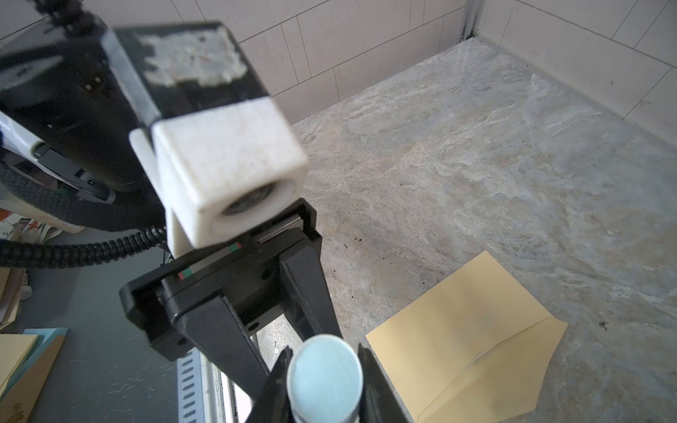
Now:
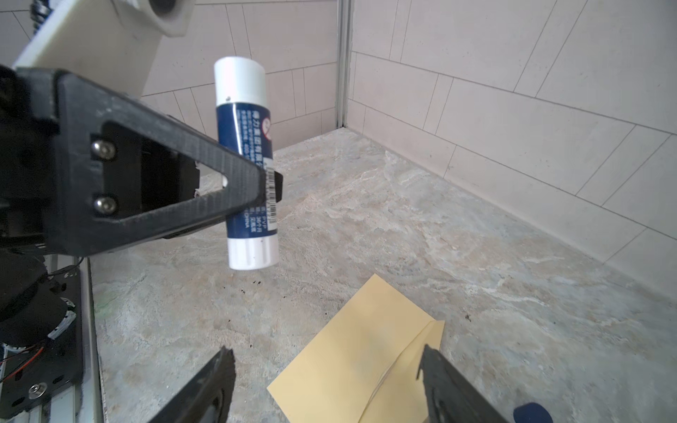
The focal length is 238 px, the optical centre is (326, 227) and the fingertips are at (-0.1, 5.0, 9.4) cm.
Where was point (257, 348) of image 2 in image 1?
[357, 300]
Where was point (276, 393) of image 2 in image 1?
[373, 342]
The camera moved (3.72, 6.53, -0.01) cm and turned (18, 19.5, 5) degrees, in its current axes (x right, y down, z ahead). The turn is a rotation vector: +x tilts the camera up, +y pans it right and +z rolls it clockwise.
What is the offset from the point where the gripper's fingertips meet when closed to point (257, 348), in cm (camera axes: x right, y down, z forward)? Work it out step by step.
Same point in image 1: (357, 300)
Lens distortion: small
Without the rotation = (357, 300) rotated by (-18, -19.5, -5) degrees = (284, 396)
Parallax in y = 396 - 348 = 48 px
Pixels from centre = 396 - 227 = 169 px
Depth = (focal length * move down - pixels from centre * move ahead) / parallax = (238 * 6.53 - 169 * (-0.01)) / 48 = (1554.14 - (-1.69)) / 48 = 1555.83 / 48 = 32.4 cm
Right of the camera ~ -9.3 cm
Down from the camera ~ 15.3 cm
Offset = (right, down, depth) - fingertips = (-9.3, 15.3, 32.4) - (-0.1, 5.0, 9.4) = (-9.2, 10.3, 23.0) cm
Is that point where the fingertips would close? no
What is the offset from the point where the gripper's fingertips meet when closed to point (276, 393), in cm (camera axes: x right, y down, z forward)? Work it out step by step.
Same point in image 1: (373, 342)
Lens distortion: small
Without the rotation = (373, 342) rotated by (-18, -19.5, -5) degrees = (308, 449)
Parallax in y = 449 - 393 = 56 px
Pixels from centre = 449 - 227 = 222 px
Depth = (focal length * move down - pixels from centre * move ahead) / parallax = (238 * 6.53 - 222 * (-0.01)) / 56 = (1554.14 - (-2.22)) / 56 = 1556.36 / 56 = 27.8 cm
Right of the camera ~ -5.7 cm
Down from the camera ~ 18.1 cm
Offset = (right, down, depth) - fingertips = (-5.7, 18.1, 27.8) - (-0.1, 5.0, 9.4) = (-5.6, 13.1, 18.4) cm
Is that point where the fingertips would close? no
